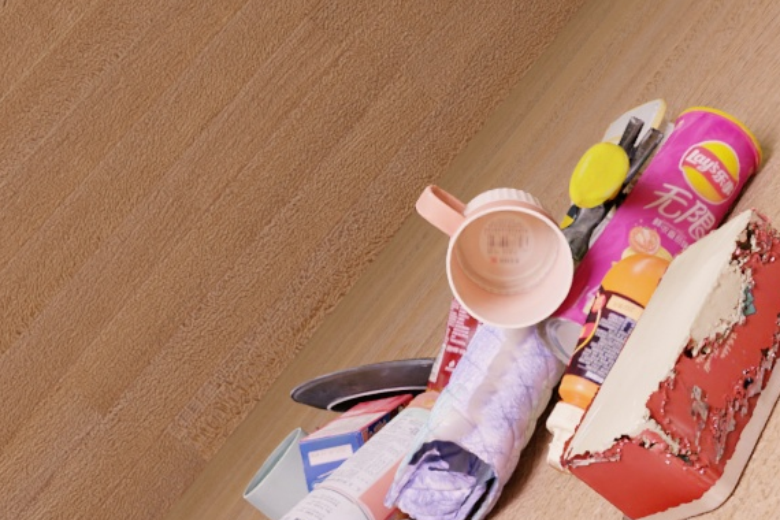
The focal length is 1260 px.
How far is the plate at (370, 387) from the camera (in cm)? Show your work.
Edges: (289, 396), (433, 364)
Real size parallel to the image plane ≈ 14.6 cm
Size in pixels = √((433 − 289)² + (396 − 364)²) = 148 px
Depth = focal length × real size / size in pixels = 1260 × 14.6 / 148 = 124.3 cm
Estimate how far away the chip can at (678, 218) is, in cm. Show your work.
Edges: (733, 117), (562, 363)
Real size parallel to the image plane ≈ 21.6 cm
Size in pixels = √((733 − 562)² + (363 − 117)²) = 300 px
Depth = focal length × real size / size in pixels = 1260 × 21.6 / 300 = 90.7 cm
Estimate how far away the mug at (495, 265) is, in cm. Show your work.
Edges: (422, 191), (562, 303)
Real size parallel to the image plane ≈ 12.4 cm
Size in pixels = √((562 − 422)² + (303 − 191)²) = 179 px
Depth = focal length × real size / size in pixels = 1260 × 12.4 / 179 = 87.3 cm
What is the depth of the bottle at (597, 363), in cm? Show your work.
Edges: (662, 250), (548, 464)
Real size parallel to the image plane ≈ 15.5 cm
Size in pixels = √((662 − 548)² + (464 − 250)²) = 242 px
Depth = focal length × real size / size in pixels = 1260 × 15.5 / 242 = 80.7 cm
